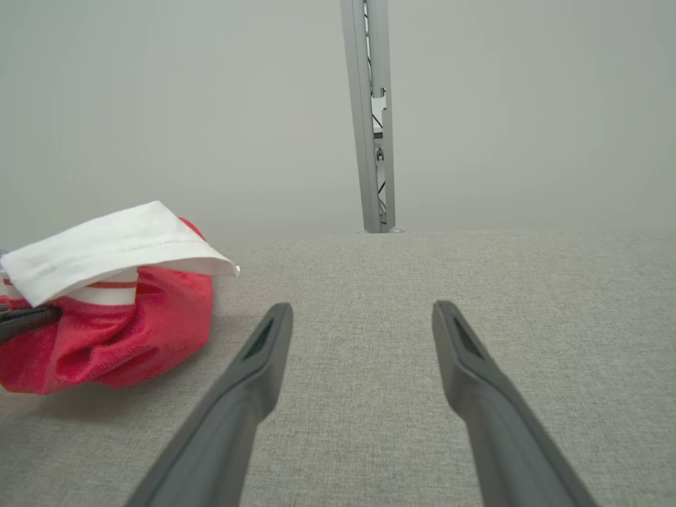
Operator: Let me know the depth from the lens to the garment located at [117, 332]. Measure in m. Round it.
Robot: 0.20 m or so.
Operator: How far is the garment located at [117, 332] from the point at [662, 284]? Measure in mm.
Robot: Around 406 mm.
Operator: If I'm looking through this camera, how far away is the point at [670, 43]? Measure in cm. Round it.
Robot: The camera is 47 cm from the point at [670, 43].
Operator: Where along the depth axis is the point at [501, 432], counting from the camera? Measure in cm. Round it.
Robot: 6 cm.
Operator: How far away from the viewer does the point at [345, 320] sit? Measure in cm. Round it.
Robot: The depth is 27 cm.
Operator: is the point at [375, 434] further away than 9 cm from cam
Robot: Yep.
